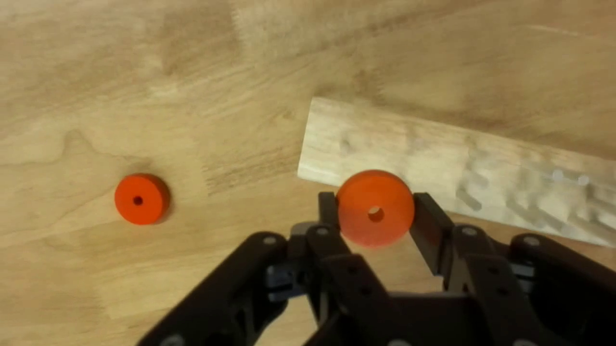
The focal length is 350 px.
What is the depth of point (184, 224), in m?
0.261
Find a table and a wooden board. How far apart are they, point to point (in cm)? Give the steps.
Table: pixel (72, 289), depth ~ 27.9 cm
Wooden board: pixel (433, 166), depth ~ 23.0 cm
Offset in the image plane ~ 28.5 cm
Depth offset = 27.9 - 23.0 = 4.9 cm
Total distance = sqrt(offset in the image plane**2 + depth offset**2) = sqrt(28.5**2 + 4.9**2) = 28.9 cm
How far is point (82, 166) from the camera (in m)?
0.258
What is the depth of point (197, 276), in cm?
26.9
